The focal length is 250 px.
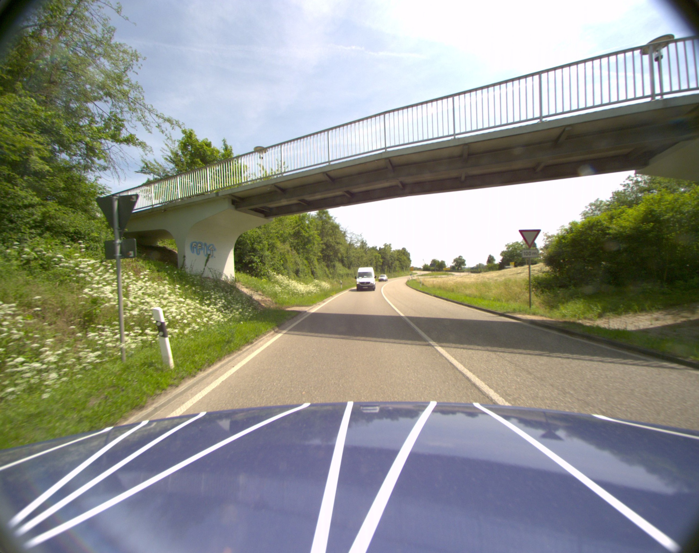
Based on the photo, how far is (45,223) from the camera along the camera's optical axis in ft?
23.0

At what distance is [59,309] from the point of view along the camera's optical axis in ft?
16.4

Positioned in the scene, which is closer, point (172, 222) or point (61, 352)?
point (61, 352)

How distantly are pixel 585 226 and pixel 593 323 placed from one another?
4.84m

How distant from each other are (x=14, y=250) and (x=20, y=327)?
261 cm

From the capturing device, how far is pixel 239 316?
28.4 feet

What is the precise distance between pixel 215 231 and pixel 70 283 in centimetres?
726

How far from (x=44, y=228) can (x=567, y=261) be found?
19.2 m

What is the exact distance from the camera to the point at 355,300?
17165mm

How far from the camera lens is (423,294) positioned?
21.8m

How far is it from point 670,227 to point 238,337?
15.0m

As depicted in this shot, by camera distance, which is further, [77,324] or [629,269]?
[629,269]

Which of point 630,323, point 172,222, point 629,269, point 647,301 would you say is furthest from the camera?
point 172,222

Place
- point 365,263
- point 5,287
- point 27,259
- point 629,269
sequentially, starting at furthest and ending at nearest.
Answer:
point 365,263 > point 629,269 > point 27,259 > point 5,287

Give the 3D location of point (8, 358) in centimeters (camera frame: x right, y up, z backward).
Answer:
(-509, -117, -365)

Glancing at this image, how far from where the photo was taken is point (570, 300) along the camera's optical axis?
10.6 metres

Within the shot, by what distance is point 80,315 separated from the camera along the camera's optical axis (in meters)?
5.16

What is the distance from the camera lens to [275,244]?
20.3 metres

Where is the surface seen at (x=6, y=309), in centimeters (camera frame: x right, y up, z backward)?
(-628, -55, -447)

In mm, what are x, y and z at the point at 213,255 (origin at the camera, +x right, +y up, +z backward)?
(-7658, 1305, -13735)

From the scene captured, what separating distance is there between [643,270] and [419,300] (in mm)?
9990

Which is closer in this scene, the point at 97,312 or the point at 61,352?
the point at 61,352

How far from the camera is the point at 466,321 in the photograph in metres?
8.97
